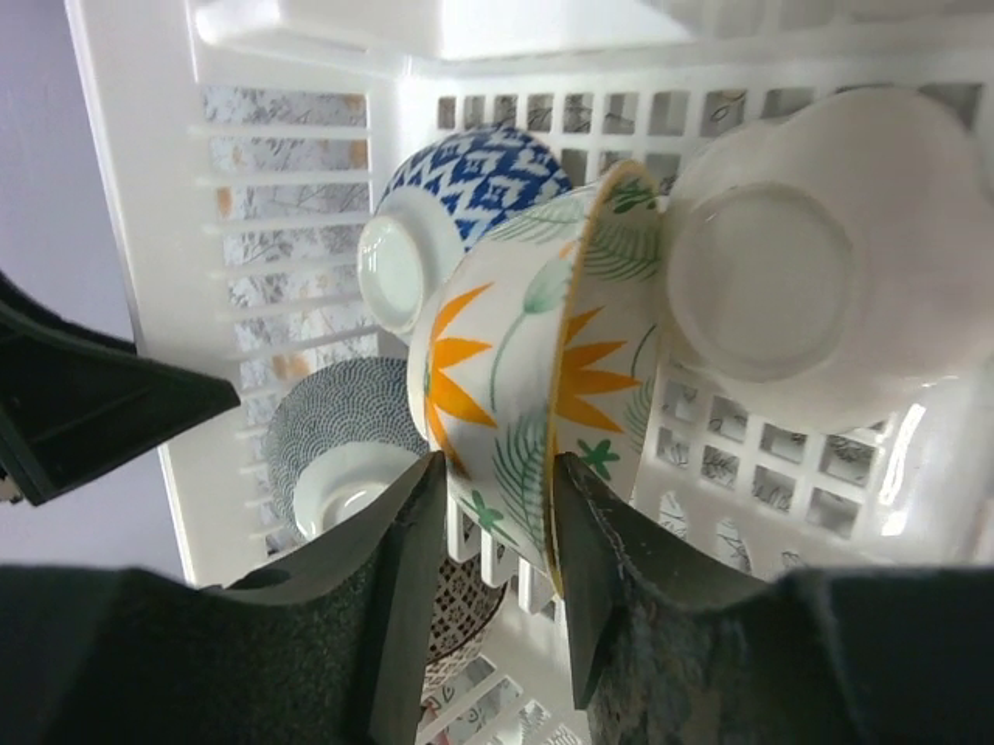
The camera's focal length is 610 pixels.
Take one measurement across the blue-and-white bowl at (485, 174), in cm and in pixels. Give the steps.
Physical size ≈ 9.6 cm
Edge pixels: (362, 290), (530, 136)
Size in pixels = sqrt((530 - 362)^2 + (290 - 136)^2) = 228 px
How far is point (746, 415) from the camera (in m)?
0.222
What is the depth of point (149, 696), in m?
0.033
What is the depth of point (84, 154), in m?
0.595
